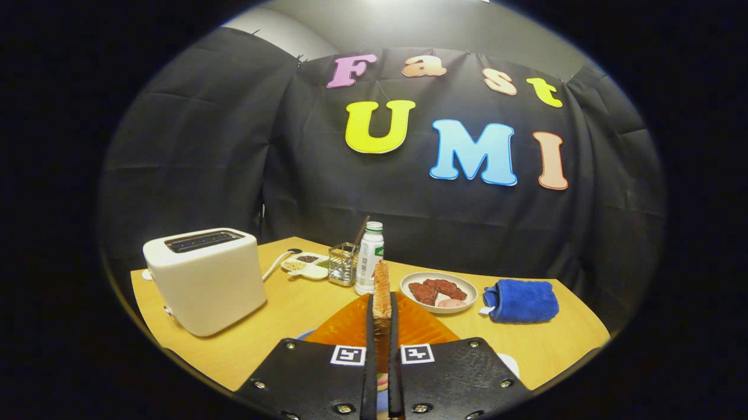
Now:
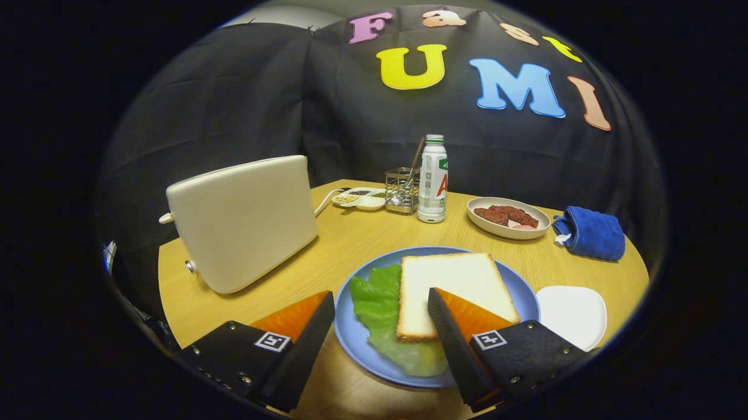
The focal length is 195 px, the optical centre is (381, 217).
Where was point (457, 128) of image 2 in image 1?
[407, 199]
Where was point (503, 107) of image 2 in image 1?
[455, 177]
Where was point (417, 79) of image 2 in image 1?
[377, 142]
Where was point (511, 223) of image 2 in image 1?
[439, 298]
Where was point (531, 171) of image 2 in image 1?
[473, 240]
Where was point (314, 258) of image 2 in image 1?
[264, 323]
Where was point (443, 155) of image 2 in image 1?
[379, 244]
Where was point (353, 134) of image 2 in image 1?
[310, 192]
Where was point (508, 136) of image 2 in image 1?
[455, 207]
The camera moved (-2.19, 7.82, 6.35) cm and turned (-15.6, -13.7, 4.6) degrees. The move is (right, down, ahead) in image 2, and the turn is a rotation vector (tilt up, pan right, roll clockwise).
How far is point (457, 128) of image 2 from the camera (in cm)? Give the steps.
Match in image 1: (407, 199)
Lens distortion: too large to triangulate
Depth: about 61.7 cm
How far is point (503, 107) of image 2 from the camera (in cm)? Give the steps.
Match in image 1: (455, 177)
Lens distortion: too large to triangulate
Depth: about 49.4 cm
